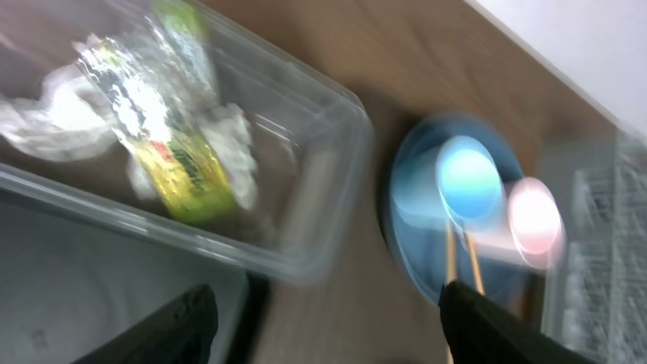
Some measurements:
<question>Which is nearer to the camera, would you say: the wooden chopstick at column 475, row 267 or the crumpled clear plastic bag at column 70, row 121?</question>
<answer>the crumpled clear plastic bag</answer>
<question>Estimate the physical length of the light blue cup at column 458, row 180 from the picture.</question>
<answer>9.9 cm</answer>
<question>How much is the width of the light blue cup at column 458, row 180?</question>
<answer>6.7 cm</answer>
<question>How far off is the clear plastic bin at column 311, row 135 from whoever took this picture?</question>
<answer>29.8 cm</answer>
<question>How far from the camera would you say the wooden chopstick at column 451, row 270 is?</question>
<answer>37.2 cm</answer>
